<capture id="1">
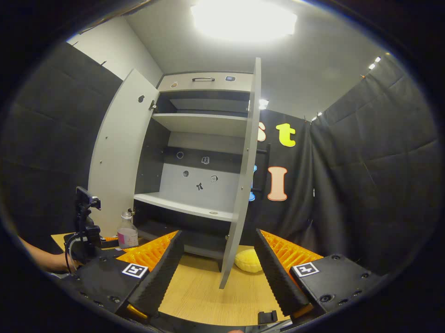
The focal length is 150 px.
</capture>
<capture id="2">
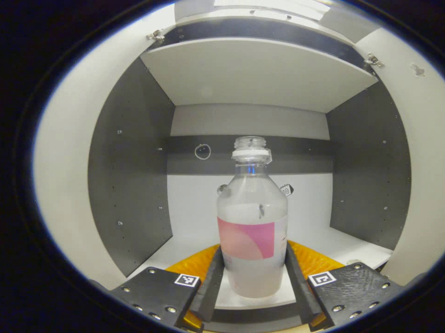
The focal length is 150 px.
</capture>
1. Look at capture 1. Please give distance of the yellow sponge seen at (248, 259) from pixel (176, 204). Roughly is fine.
Roughly 47 cm in a straight line.
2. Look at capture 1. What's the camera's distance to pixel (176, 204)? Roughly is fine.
Pixel (176, 204) sits about 66 cm away.
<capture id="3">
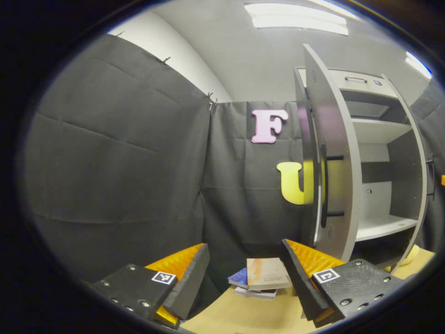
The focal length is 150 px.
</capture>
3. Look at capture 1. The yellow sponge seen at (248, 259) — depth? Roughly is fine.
Approximately 58 cm.
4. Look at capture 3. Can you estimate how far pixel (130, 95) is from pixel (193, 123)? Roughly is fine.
About 57 cm.
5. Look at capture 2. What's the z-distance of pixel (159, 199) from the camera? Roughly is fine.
That's 34 cm.
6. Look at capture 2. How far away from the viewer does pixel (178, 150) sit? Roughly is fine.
Roughly 42 cm.
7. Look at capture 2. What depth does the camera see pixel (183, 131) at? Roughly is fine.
I'd say 42 cm.
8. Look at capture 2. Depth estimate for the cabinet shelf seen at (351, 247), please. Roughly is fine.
Somewhere near 21 cm.
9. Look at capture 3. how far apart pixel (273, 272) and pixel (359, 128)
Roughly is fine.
Approximately 82 cm.
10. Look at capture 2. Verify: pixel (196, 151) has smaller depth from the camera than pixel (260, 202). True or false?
false
